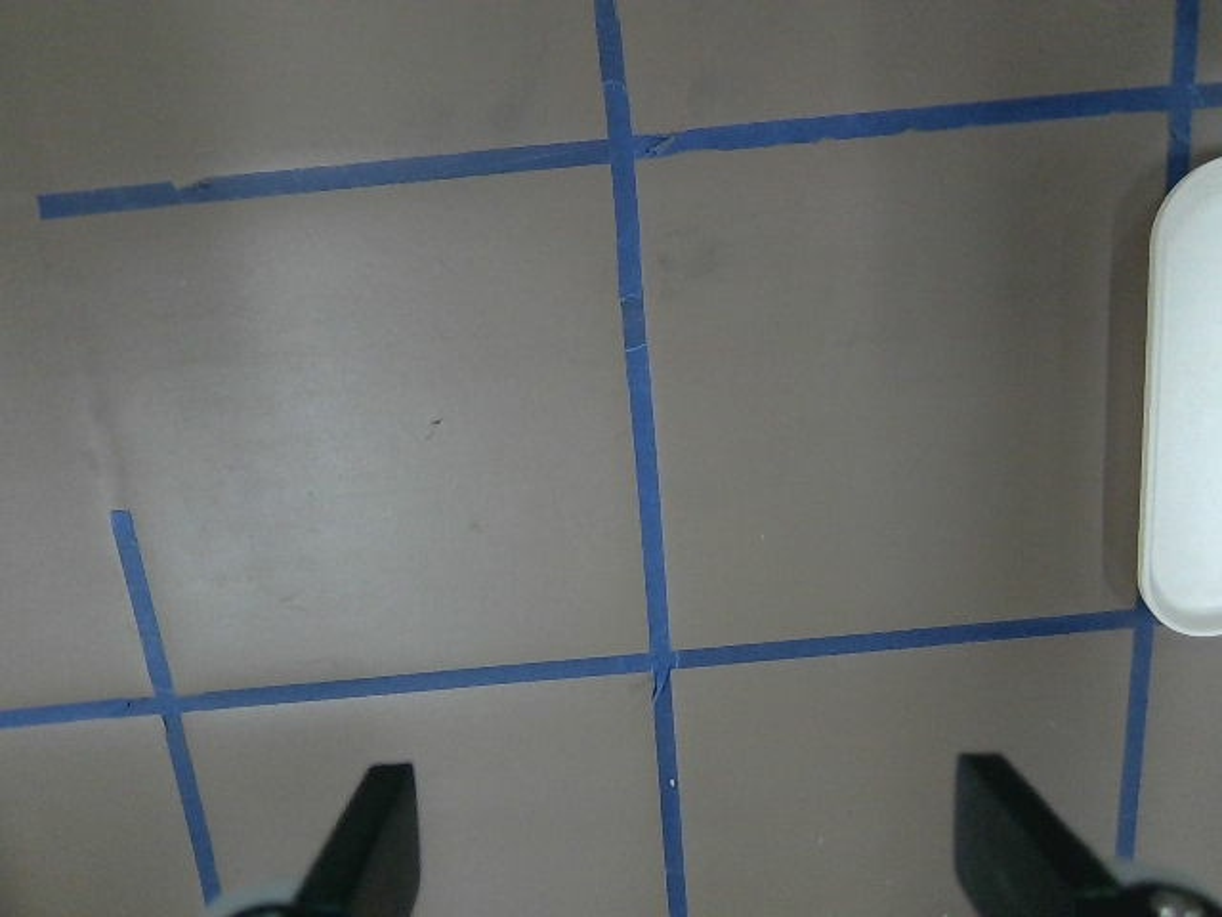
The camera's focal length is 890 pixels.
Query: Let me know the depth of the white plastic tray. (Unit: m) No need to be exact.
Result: 0.42
